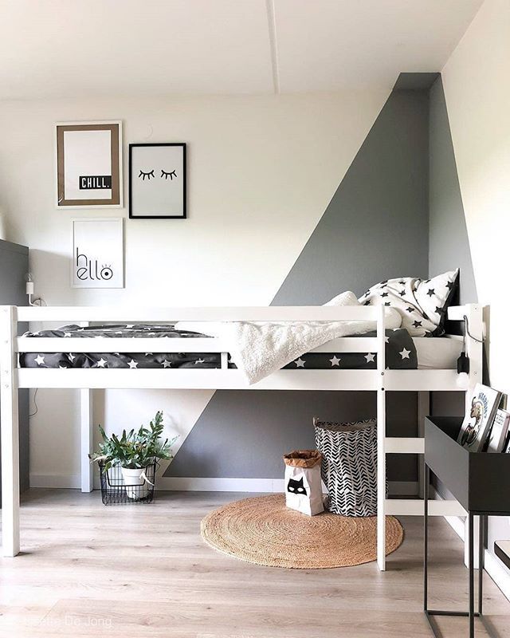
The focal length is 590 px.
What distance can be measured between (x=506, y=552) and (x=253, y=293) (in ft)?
6.75

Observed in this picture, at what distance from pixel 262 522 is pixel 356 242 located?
1575mm

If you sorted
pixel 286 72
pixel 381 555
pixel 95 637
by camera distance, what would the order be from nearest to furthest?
pixel 95 637
pixel 381 555
pixel 286 72

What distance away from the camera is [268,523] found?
109 inches

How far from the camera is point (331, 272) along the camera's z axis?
3.31 meters

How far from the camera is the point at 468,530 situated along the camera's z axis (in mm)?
2125

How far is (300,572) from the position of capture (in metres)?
2.27

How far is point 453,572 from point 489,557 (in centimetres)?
15

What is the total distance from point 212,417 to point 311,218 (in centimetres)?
125

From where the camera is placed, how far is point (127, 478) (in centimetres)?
313

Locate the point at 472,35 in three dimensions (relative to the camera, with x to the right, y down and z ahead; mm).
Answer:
(919, -1199, 2500)

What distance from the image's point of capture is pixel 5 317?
7.97 feet

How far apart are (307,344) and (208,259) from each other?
4.06ft

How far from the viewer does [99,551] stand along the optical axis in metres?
2.47

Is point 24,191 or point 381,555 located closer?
point 381,555

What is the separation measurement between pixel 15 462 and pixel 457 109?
250 centimetres

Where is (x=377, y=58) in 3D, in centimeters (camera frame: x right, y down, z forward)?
(60, -127, 288)

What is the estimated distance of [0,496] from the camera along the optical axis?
3.32 m

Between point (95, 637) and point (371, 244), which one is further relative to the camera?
point (371, 244)

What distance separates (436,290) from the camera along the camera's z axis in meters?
2.71

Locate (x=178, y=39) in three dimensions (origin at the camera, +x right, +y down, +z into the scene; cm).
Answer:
(-34, -126, 267)

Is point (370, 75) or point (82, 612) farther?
point (370, 75)

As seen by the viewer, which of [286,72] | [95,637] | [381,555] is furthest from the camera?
[286,72]
